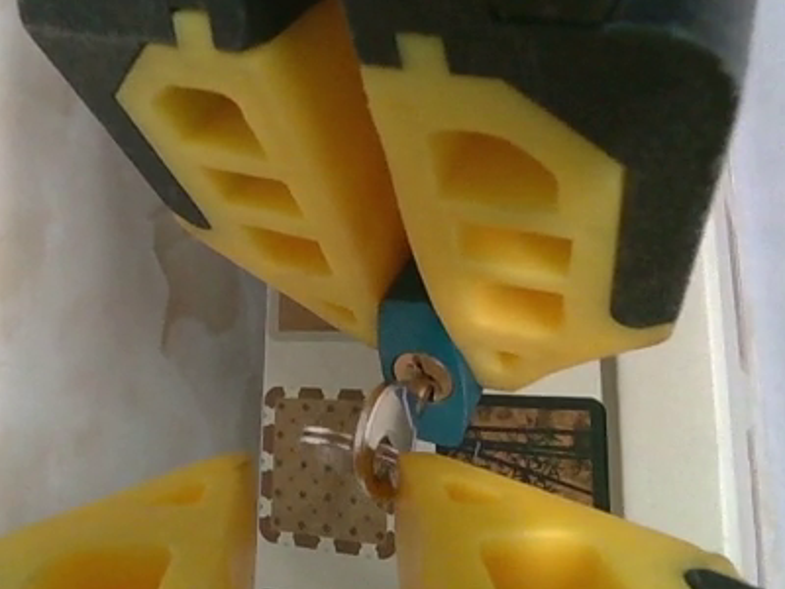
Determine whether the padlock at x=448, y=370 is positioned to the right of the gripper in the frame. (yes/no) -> Yes.
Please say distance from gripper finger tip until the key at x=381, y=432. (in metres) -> 0.011 metres.
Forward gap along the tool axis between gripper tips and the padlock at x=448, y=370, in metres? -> 0.009 metres.
